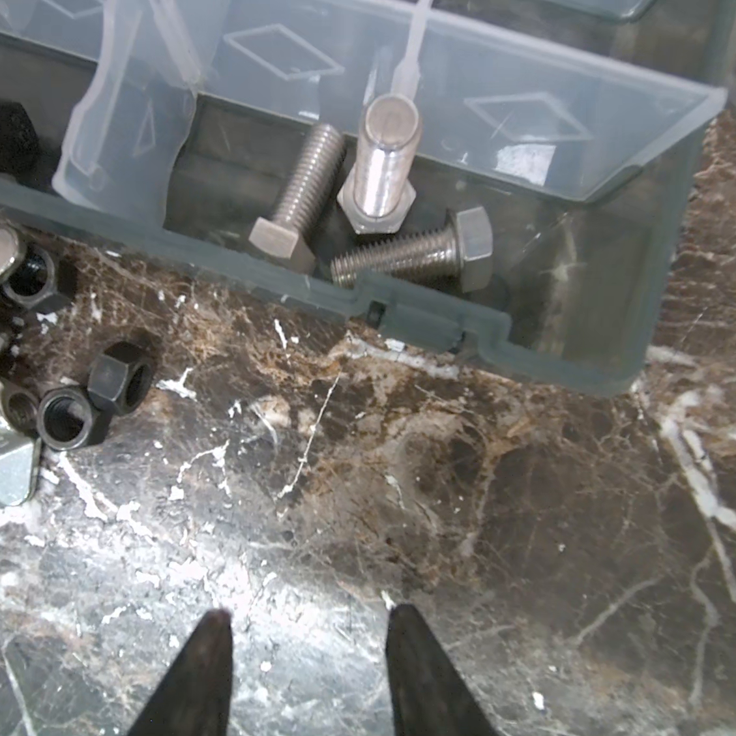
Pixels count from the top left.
From the viewpoint of this photo, the black nut at [122, 372] is 14 centimetres away.
The width of the black nut at [122, 372] is 2 centimetres.
